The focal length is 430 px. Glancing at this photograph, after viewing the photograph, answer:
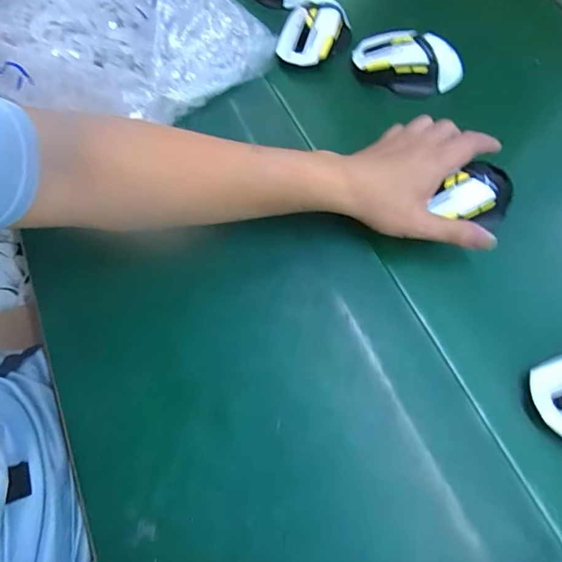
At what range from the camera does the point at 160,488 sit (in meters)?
0.320

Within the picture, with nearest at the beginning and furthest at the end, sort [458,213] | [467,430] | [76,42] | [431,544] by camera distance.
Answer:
[431,544] → [467,430] → [458,213] → [76,42]

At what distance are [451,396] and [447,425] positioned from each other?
2.4cm

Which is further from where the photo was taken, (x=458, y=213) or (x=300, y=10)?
(x=300, y=10)

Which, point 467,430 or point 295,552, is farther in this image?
point 467,430

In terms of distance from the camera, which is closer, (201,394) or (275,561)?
(275,561)

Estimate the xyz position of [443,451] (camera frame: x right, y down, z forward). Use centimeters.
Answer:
(12.4, 13.0, 33.1)

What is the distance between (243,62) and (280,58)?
4.9 cm

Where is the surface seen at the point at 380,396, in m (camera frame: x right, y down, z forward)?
(0.080, 0.093, 0.346)

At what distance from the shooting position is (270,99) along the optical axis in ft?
1.569

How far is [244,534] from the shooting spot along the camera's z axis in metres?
0.305

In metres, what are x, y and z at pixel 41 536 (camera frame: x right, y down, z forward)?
(-0.183, 0.195, 0.328)

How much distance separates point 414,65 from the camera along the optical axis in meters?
0.463

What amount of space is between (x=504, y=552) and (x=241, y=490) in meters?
0.184

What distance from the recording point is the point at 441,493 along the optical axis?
0.316 m

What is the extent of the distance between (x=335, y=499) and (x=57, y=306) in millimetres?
271

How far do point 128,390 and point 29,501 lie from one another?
0.103 m

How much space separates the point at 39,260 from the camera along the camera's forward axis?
1.218 ft

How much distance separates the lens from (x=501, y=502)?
0.314m

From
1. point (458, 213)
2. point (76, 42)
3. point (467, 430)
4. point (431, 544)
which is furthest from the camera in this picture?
point (76, 42)

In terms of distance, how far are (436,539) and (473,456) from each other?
0.068 metres

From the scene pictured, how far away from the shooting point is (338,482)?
319 millimetres

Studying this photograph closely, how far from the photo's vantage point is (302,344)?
14.10 inches
